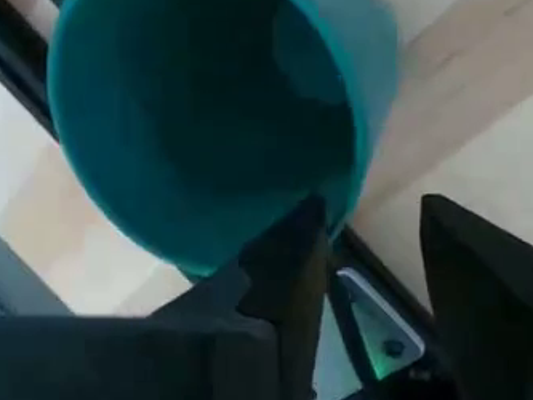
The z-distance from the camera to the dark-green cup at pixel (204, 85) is 18.1 cm.
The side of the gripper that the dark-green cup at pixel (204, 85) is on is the left.
